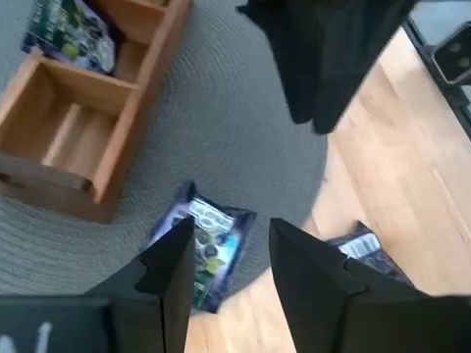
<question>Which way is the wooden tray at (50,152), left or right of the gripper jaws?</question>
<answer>left</answer>
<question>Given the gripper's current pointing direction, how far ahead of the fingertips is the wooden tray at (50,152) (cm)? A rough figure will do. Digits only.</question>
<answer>12</answer>
